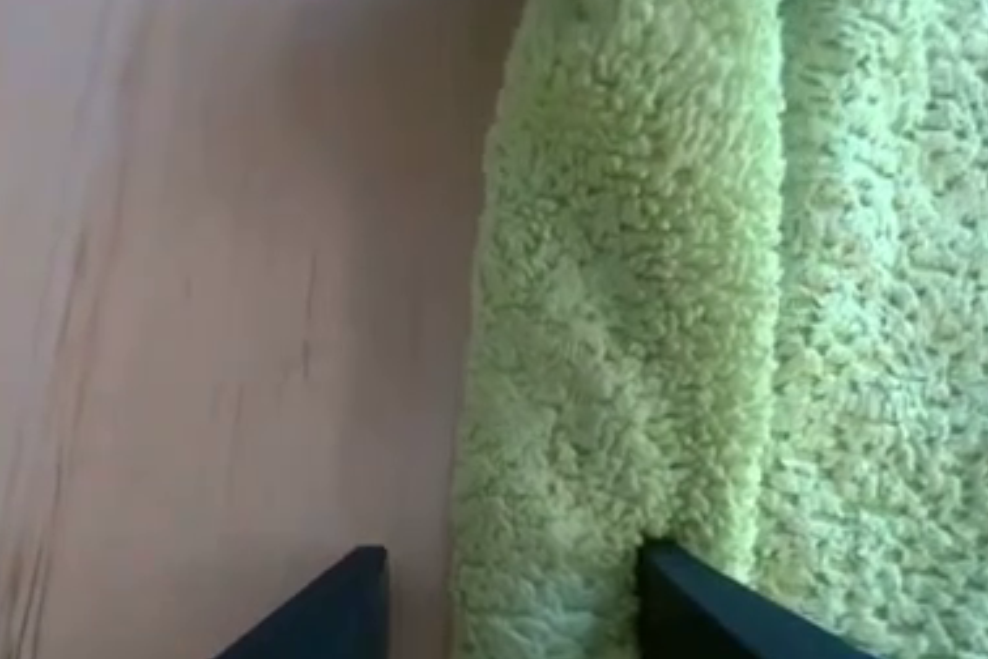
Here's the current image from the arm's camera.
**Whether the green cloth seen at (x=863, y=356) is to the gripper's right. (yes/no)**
Yes.

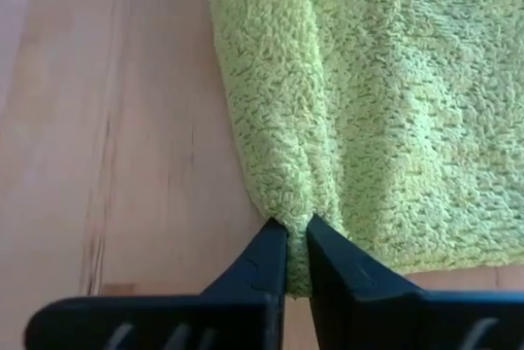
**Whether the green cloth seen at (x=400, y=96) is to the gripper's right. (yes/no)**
Yes.

